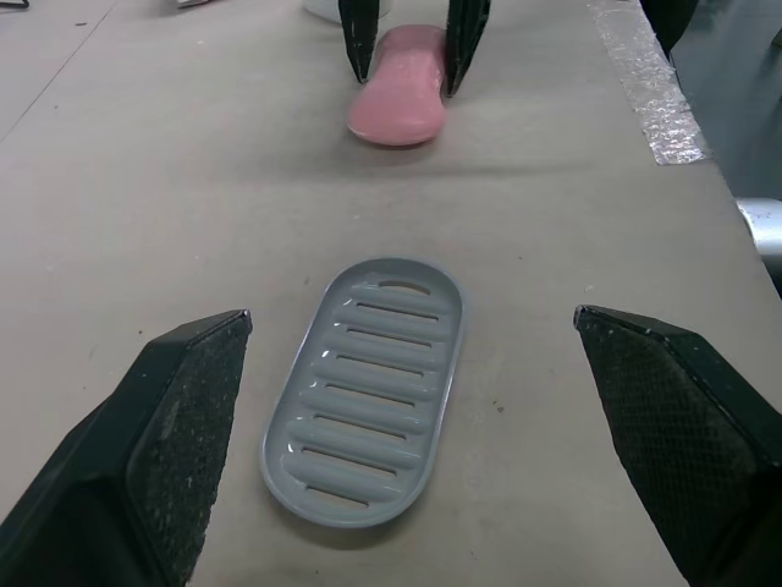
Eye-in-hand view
What's the range from the camera to the grey ribbed tray?
Options: 590 mm | 304 mm | 156 mm | 80 mm
156 mm

how long the grey ribbed tray is?
Options: 100 mm | 48 mm
100 mm

Width across the grey ribbed tray, please.
Options: 16 mm | 57 mm | 30 mm
57 mm

